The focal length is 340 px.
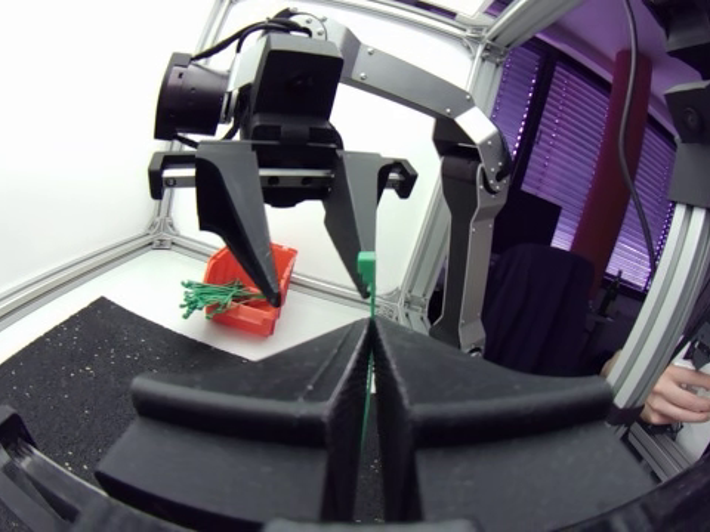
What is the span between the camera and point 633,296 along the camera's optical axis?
2562 millimetres

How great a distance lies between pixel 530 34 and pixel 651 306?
0.672 metres

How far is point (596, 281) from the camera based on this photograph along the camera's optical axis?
6.286 feet

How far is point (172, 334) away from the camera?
0.493m

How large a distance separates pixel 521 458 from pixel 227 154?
162 mm

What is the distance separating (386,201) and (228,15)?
0.681 meters

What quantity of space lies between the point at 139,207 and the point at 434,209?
759 mm

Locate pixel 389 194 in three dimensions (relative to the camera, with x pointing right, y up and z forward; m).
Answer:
(0.087, 0.180, 0.825)

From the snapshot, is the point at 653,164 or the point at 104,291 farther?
the point at 653,164

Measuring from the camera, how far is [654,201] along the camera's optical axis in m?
2.265

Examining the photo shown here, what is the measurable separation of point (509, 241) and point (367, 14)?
1.505 metres

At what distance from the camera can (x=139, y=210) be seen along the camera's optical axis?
738 mm

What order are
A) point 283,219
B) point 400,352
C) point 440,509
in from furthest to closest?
point 283,219, point 400,352, point 440,509

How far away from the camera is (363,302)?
0.861 metres

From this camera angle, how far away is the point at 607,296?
4.877ft

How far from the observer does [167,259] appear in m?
0.773

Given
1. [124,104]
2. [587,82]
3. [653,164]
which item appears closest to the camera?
[124,104]

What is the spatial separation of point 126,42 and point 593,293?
269.8cm

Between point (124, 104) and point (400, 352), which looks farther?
point (124, 104)

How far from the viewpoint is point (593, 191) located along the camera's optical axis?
6.174 feet

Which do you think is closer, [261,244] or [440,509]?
[440,509]

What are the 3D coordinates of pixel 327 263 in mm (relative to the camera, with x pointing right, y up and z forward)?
(-71, 5, 872)

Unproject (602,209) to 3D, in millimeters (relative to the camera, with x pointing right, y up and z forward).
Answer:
(1683, 359, 1809)
